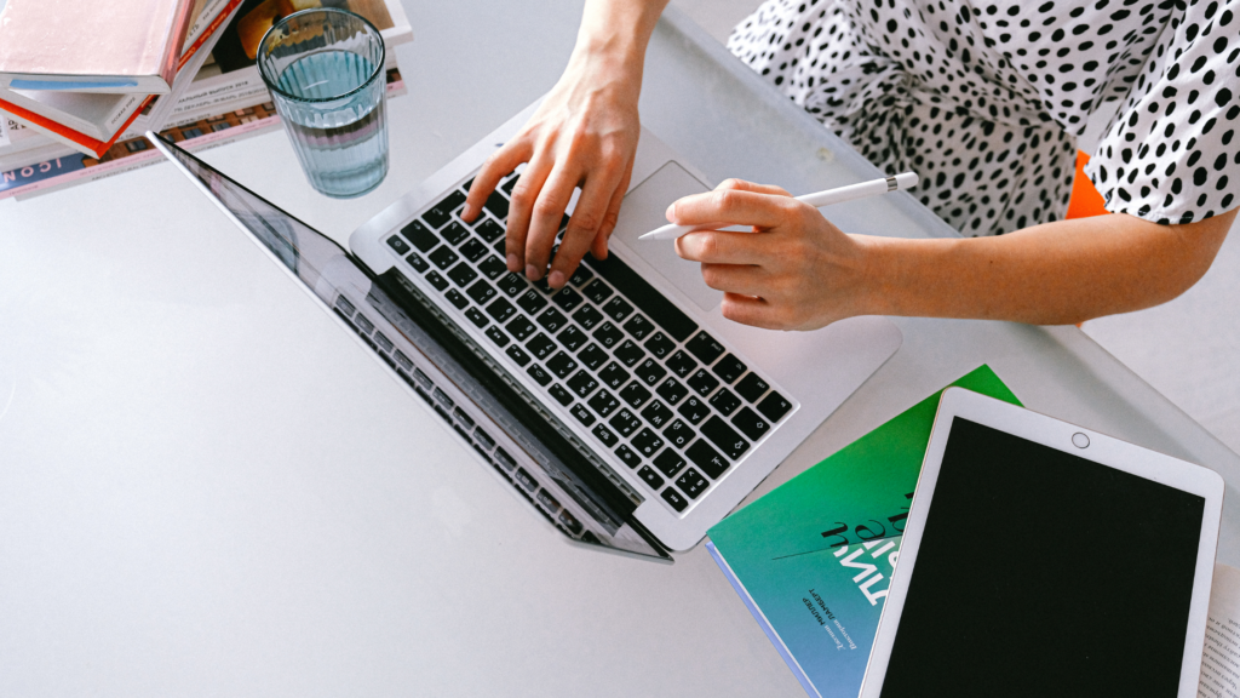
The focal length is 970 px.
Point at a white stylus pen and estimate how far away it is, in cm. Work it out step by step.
Pixel: (811, 200)
Edge pixels: (639, 238), (916, 178)
Size in pixels = sqrt((916 - 639)^2 + (238 - 178)^2) = 283 px
True size: about 14.7 cm
Depth = focal length * true size / size in pixels = 970 * 14.7 / 283 = 50.4 cm
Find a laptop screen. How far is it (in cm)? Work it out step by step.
Pixel: (428, 362)
Edge pixels: (160, 139), (662, 556)
Size in pixels = sqrt((662 - 160)^2 + (556 - 139)^2) = 653 px
True size: about 33.0 cm
Depth = focal length * true size / size in pixels = 970 * 33.0 / 653 = 49.0 cm
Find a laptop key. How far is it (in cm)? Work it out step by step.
Pixel: (643, 297)
Edge pixels: (586, 256), (690, 335)
Size in pixels = sqrt((690 - 586)^2 + (335 - 256)^2) = 131 px
True size: about 7.3 cm
Depth = focal length * true size / size in pixels = 970 * 7.3 / 131 = 54.1 cm
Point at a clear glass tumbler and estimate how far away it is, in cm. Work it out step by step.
Pixel: (329, 97)
Edge pixels: (308, 10), (355, 194)
Size in pixels = sqrt((355 - 308)^2 + (194 - 10)^2) = 190 px
True size: about 10.7 cm
Depth = focal length * true size / size in pixels = 970 * 10.7 / 190 = 54.6 cm
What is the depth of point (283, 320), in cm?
55.2
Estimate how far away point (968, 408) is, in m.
0.509
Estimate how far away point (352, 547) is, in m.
0.500
